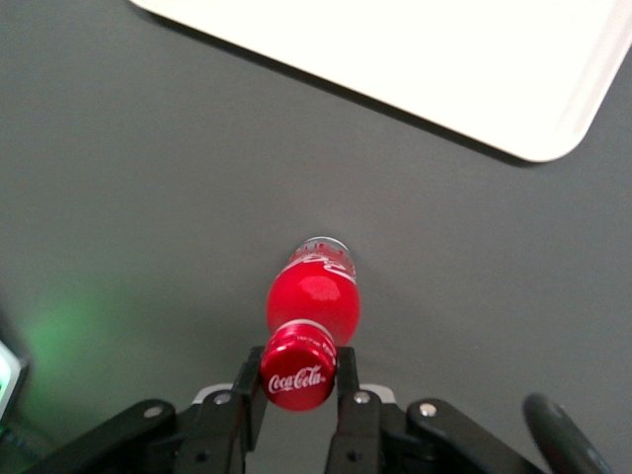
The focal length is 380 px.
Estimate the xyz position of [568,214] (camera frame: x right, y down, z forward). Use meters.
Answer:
(0.195, -0.018, 0.297)

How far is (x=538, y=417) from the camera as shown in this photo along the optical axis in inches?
12.14

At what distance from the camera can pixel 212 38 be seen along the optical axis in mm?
291

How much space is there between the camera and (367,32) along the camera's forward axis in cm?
28.1

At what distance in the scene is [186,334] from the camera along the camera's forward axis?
33.5 centimetres

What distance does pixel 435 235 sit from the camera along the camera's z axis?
30.7 centimetres

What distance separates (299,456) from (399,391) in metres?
0.112

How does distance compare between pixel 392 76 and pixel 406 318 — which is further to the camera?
pixel 406 318

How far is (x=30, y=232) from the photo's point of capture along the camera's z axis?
32.8cm

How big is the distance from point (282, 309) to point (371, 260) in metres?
0.142

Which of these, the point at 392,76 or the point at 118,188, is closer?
the point at 392,76

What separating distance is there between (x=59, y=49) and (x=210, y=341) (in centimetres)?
26.7

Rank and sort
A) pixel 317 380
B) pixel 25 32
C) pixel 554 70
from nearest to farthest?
pixel 317 380 → pixel 554 70 → pixel 25 32

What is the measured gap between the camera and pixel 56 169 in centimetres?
31.7

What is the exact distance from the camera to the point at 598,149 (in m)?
0.286

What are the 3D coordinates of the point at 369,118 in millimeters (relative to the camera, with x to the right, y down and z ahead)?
(38, -93, 294)

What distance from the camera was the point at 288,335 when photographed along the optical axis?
5.52 inches

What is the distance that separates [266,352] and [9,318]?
0.336 meters

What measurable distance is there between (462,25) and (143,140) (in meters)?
0.261

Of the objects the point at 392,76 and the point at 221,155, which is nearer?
the point at 392,76

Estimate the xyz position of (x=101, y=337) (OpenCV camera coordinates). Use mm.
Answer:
(-198, 90, 341)

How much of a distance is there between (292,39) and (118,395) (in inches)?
13.61

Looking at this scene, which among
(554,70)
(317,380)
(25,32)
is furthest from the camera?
(25,32)
